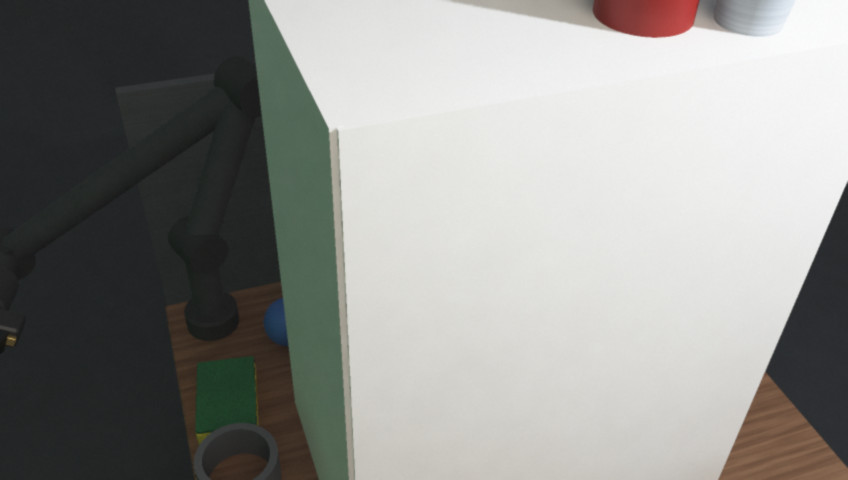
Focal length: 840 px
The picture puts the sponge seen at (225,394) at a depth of 41.0 inches.
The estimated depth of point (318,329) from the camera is 28.7 inches.
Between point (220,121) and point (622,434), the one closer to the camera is point (622,434).
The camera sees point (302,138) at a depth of 23.8 inches.
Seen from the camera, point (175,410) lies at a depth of 72.3 inches.
